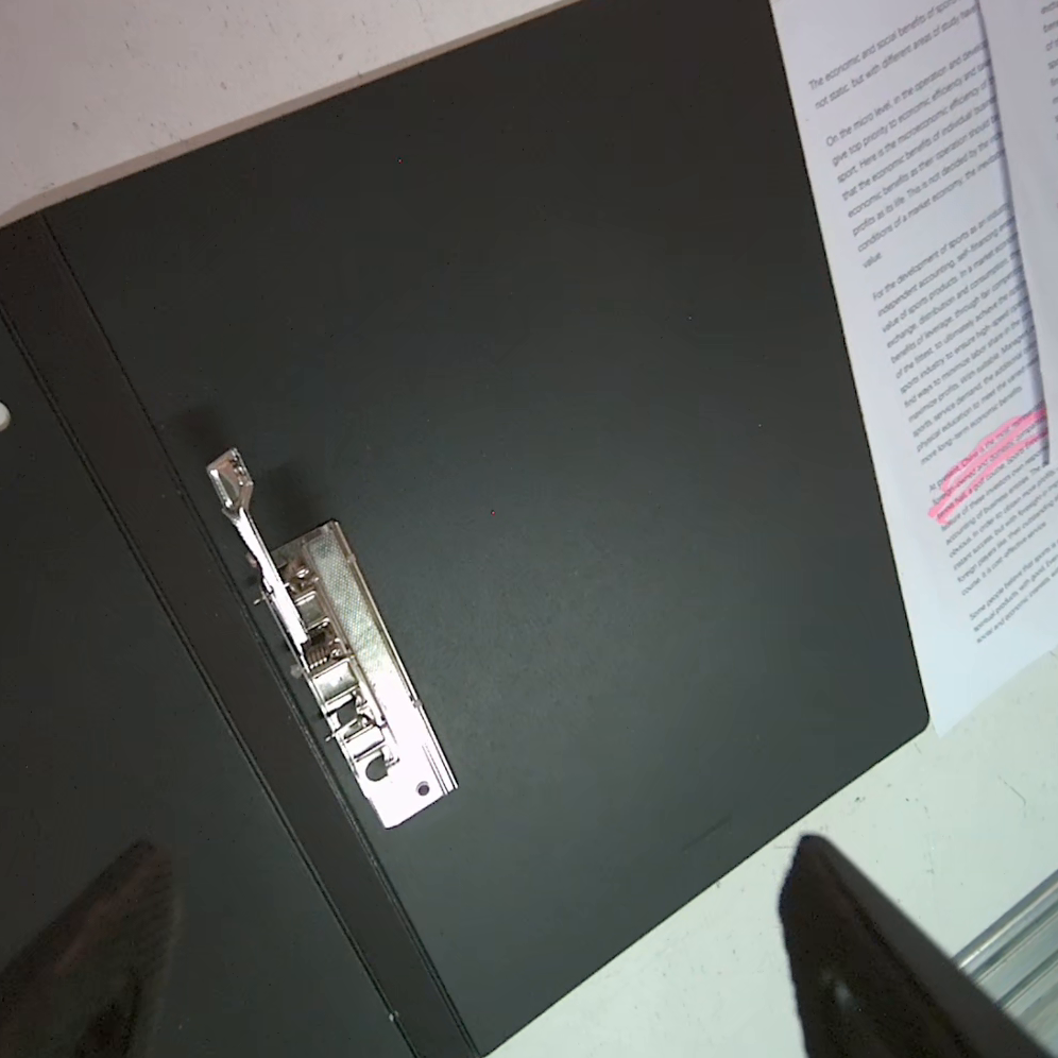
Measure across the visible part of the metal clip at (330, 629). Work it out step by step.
Physical span ≈ 2.8 cm
Edge pixels: (292, 647), (376, 609)
Apparent span = √((376 - 292)² + (647 - 609)²) = 92 px
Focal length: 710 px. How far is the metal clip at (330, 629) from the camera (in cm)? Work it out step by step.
Depth = focal length × physical span / apparent span = 710 × 2.8 / 92 = 21.6 cm
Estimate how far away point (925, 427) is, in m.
0.291
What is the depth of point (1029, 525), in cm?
32.0
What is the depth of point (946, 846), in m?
0.341
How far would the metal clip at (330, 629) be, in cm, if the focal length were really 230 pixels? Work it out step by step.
Depth = focal length × physical span / apparent span = 230 × 2.8 / 92 = 7.0 cm
